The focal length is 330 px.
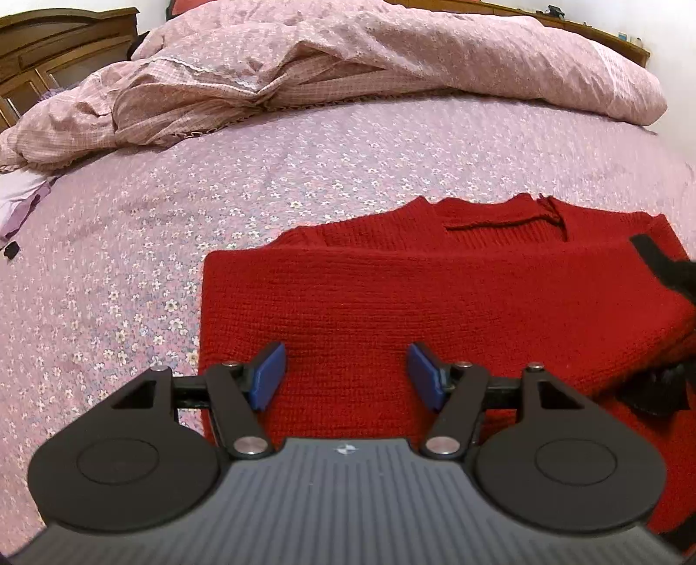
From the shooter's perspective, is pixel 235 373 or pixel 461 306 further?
pixel 461 306

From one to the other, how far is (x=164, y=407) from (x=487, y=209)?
0.286 metres

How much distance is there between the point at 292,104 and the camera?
518 mm

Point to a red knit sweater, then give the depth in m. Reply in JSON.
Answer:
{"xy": [391, 296], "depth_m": 0.187}

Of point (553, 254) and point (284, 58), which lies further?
point (284, 58)

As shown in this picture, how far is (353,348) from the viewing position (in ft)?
0.544

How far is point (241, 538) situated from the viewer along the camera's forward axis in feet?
0.117

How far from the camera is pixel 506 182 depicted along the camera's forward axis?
1.068 ft

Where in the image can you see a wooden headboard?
(52, 47)

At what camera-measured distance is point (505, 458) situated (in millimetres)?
52

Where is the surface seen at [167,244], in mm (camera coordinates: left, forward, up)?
(173, 278, 27)

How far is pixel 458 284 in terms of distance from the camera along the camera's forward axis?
19.4 cm

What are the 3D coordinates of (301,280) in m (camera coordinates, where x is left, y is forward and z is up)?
(0.027, 0.190, -0.004)

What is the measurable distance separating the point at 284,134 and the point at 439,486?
1.554 feet

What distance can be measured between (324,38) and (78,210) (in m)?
0.479

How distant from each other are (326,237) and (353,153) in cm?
18.5

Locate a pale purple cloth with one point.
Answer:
(19,213)

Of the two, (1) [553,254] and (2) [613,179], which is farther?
(2) [613,179]

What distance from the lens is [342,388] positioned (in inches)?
6.03

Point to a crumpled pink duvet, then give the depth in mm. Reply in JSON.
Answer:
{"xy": [348, 57], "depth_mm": 456}

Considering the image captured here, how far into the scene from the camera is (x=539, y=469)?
4.7 cm

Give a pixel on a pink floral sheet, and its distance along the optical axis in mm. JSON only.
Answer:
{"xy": [217, 195], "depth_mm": 334}
